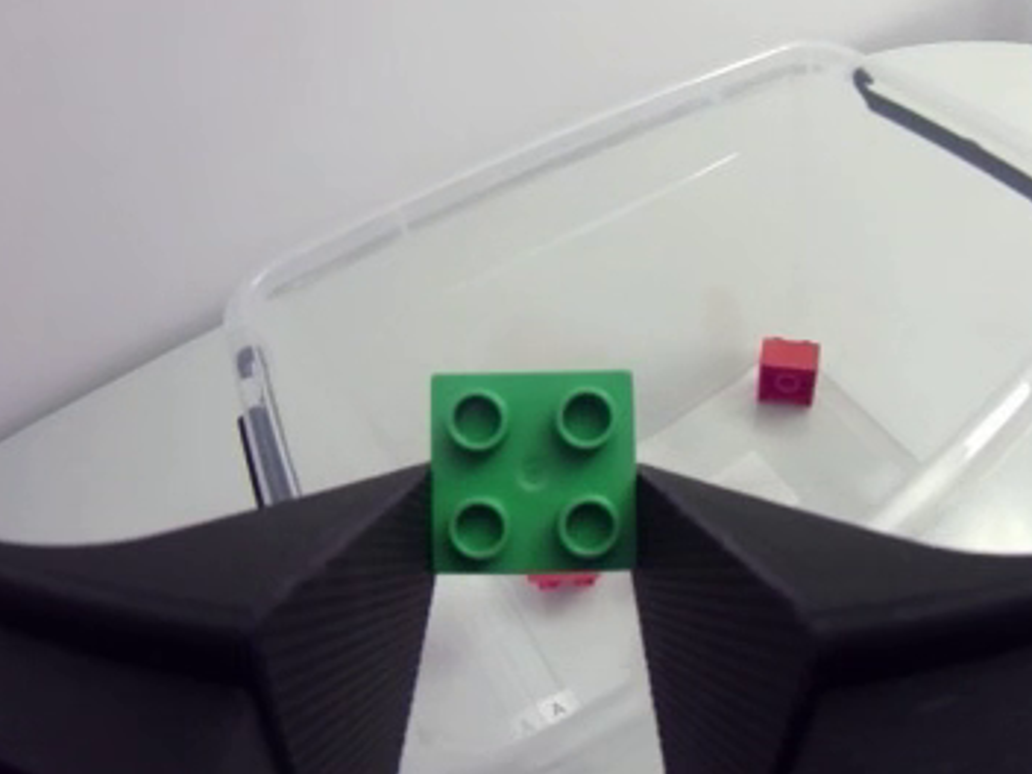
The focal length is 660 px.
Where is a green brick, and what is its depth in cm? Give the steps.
Pixel: (535, 470)
Edge pixels: (432, 472), (634, 472)
Size in pixels = 634 − 432 = 202 px
Actual size ≈ 3.1 cm
Depth = focal length × actual size ÷ size in pixels = 660 × 3.1 ÷ 202 = 10.1 cm
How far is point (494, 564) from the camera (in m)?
0.097
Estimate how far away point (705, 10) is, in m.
0.542
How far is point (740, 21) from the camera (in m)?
0.565
